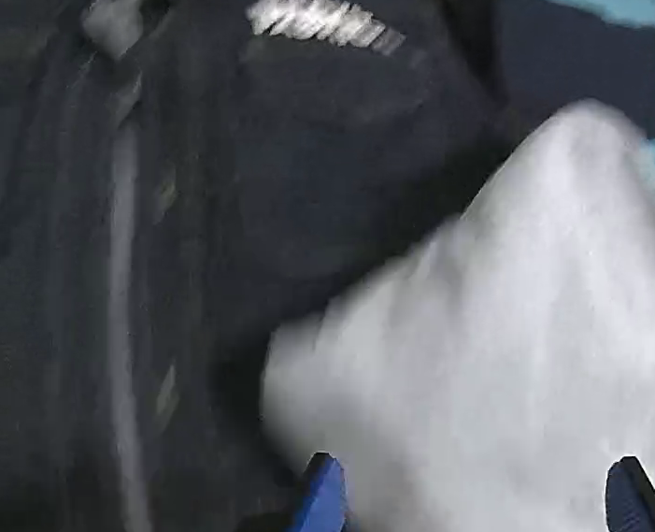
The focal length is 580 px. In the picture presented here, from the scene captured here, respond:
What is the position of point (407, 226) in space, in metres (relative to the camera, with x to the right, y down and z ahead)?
(0.043, -0.021, 0.306)

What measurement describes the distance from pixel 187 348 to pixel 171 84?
0.444ft

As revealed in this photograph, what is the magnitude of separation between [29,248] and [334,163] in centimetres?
16.3

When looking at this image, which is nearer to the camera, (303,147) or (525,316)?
(525,316)

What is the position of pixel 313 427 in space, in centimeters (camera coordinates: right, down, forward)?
(-0.7, 6.6, 23.0)

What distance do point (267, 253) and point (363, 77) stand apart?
123 millimetres

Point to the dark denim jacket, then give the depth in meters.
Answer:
(8, 243), 0.241 meters

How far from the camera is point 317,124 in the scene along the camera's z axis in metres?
0.308

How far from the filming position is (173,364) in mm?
246

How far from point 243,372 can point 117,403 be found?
0.060 meters

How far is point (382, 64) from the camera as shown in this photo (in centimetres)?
33.6

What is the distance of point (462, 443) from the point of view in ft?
0.737

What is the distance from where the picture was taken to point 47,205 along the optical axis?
25.3 cm

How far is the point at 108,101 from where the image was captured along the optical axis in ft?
0.901

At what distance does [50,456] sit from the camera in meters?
0.215

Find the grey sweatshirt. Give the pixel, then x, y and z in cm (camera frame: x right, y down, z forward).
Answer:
(532, 393), at (8.8, 5.5, 23.3)

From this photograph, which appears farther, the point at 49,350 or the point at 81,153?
the point at 81,153

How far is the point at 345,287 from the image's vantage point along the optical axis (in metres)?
0.284
